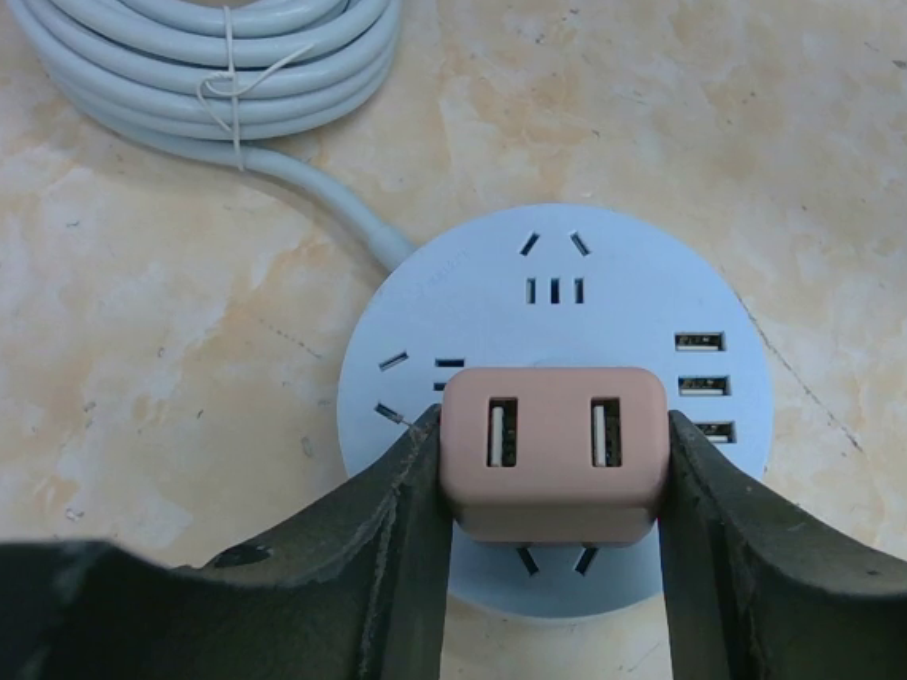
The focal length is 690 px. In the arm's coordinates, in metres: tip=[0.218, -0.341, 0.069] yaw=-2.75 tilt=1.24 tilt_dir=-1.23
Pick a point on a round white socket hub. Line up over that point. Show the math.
Round white socket hub: pixel (553, 285)
Where the gripper would land: (557, 425)
Gap right in the picture ≈ 0.001 m
Gap up in the picture ≈ 0.043 m
Picture right, in the arm's axes = (cos(yaw), sin(yaw)) = (cos(-2.75), sin(-2.75)) = (-0.924, -0.382)
Picture up, in the arm's axes = (-sin(yaw), cos(yaw)) = (0.382, -0.924)
Move = gap right × picture right + gap up × picture up = 0.001 × (-0.924, -0.382) + 0.043 × (0.382, -0.924) = (0.016, -0.040) m
New position = tip + move = (0.218, -0.341) + (0.016, -0.040) = (0.234, -0.381) m
Length of the move = √(0.016² + (-0.040)²) = 0.043 m
Lined up to begin with (within 0.02 m)? 0.043 ≥ 0.02, so no
